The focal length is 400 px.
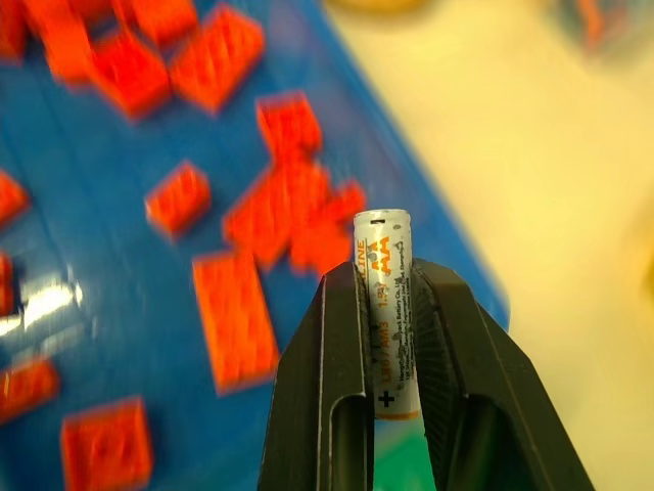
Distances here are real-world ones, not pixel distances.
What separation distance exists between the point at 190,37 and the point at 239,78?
0.140ft

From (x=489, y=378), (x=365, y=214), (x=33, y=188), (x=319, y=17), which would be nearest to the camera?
(x=489, y=378)

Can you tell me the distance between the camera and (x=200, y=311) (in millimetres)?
190

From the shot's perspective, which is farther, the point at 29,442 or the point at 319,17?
the point at 319,17

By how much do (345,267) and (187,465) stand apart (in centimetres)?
13.1

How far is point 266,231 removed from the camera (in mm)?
205

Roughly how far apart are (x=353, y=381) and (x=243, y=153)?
0.185 metres

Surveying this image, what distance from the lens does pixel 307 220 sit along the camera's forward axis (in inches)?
8.28

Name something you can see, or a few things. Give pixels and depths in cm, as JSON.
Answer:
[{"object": "silvery AA battery", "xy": [386, 306], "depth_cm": 9.0}]

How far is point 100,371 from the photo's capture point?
0.576 feet

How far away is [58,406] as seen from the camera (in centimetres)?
16.7

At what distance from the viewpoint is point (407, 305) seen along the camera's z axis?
90 mm

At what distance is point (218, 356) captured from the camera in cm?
18.2

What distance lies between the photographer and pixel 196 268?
7.66 inches

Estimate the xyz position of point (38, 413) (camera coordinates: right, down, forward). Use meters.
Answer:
(-0.119, 0.071, 0.164)

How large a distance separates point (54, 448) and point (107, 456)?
23 mm

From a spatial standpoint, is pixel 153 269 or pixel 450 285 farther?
pixel 153 269

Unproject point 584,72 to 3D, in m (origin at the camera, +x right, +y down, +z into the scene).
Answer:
(0.201, -0.132, 0.312)
